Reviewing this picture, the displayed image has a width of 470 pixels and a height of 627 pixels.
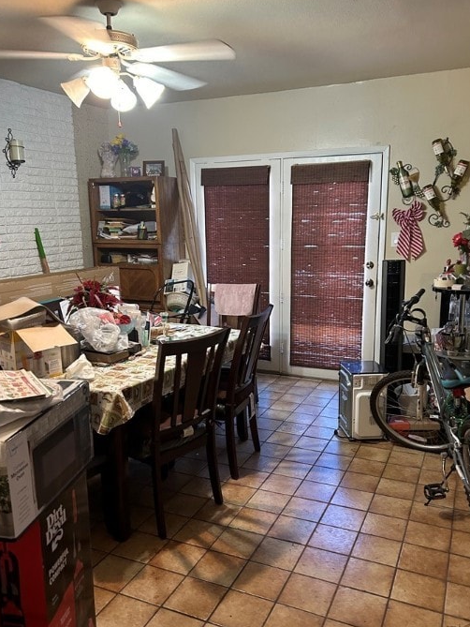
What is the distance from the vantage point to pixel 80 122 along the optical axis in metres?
4.81

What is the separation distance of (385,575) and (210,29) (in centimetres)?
293

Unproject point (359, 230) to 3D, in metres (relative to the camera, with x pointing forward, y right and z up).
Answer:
(4.39, 1.08, 0.72)

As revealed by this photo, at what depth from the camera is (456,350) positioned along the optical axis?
3.12m

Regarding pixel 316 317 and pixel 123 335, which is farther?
pixel 316 317

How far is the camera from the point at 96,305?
9.47 ft

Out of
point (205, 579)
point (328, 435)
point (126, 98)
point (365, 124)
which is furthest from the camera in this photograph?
point (365, 124)

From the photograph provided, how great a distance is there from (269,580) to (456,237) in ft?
8.04

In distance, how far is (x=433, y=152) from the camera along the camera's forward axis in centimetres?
398

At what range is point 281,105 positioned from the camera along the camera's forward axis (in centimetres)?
444

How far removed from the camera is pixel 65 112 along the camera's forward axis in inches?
182

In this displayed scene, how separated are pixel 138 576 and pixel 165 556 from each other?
0.17 metres

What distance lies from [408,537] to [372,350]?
7.49 ft

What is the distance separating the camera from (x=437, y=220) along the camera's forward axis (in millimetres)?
4055

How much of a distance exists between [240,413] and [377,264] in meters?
1.97

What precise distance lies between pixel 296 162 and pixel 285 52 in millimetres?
1234

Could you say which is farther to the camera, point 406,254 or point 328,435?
point 406,254

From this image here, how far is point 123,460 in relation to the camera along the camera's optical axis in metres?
2.38

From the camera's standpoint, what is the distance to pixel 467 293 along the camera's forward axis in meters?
3.08

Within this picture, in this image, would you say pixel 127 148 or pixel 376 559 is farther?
pixel 127 148

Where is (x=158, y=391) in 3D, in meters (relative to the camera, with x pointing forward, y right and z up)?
(2.33, -0.35, -0.36)

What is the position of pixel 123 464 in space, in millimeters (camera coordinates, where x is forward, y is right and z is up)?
(2377, -523, -706)

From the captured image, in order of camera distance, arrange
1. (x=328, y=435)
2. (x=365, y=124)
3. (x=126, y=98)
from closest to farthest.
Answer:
(x=126, y=98)
(x=328, y=435)
(x=365, y=124)
